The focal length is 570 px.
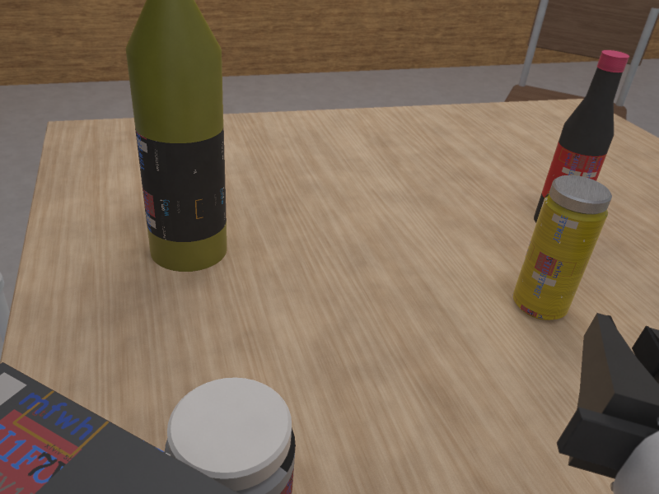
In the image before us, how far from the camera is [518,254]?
0.719 metres

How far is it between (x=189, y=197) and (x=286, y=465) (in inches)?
13.76

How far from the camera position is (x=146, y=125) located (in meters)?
0.548

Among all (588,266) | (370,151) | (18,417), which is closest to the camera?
(18,417)

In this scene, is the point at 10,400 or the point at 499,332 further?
the point at 499,332

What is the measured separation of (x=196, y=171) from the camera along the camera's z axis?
1.885 feet

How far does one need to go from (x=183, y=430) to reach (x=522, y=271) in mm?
429

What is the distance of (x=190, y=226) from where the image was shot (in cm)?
60.6

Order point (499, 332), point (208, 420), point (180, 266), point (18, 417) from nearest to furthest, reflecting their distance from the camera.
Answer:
point (18, 417) → point (208, 420) → point (499, 332) → point (180, 266)

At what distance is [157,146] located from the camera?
554 mm

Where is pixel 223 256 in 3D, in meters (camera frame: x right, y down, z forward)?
(-0.123, 0.011, 0.665)

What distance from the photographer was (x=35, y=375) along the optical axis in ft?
1.642

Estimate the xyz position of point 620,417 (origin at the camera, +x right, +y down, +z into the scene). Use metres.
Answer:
(0.103, 0.061, 0.203)

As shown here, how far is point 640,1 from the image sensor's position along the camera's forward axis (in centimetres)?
205.5

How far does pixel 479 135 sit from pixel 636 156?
0.275 meters

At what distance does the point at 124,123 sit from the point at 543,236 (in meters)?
0.705

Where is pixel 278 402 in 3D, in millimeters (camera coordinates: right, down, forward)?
(-28, 86, 317)

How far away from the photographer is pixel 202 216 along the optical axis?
607 millimetres

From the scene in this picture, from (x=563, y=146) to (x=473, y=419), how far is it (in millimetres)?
394

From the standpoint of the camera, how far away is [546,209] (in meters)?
0.562

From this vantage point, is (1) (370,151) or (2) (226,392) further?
(1) (370,151)

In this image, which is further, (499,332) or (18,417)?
(499,332)

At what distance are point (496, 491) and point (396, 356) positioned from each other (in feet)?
0.506
